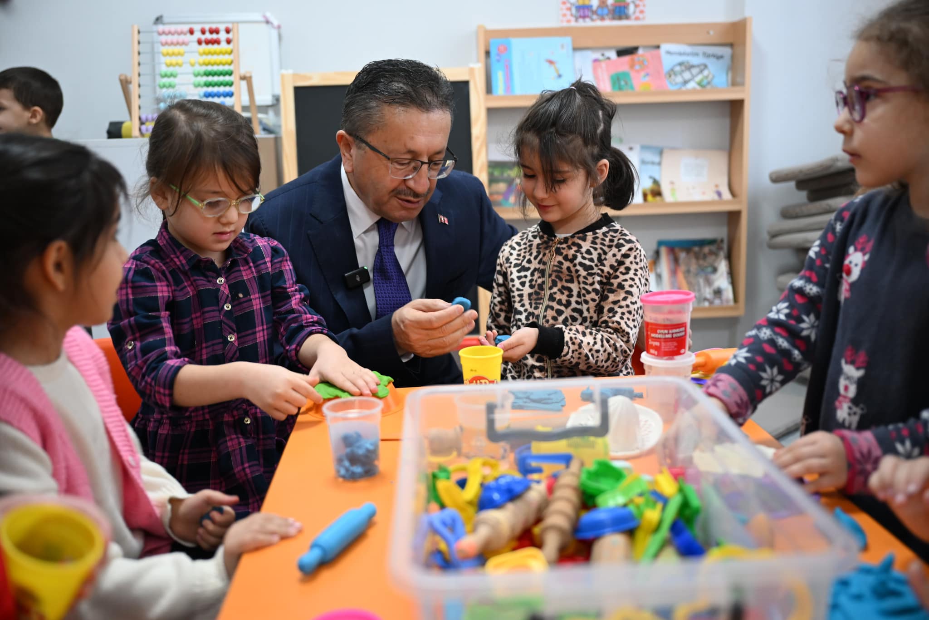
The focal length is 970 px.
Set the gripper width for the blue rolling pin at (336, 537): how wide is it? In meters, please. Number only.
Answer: 0.024
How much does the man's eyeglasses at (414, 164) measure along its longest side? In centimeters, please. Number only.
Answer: 16.6
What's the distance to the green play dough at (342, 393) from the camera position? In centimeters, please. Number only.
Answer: 125.2
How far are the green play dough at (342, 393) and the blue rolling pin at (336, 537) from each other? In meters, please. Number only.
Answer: 0.370
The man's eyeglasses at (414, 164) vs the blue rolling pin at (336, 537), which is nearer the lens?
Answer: blue rolling pin
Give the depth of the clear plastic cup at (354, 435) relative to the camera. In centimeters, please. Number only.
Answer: 105.4
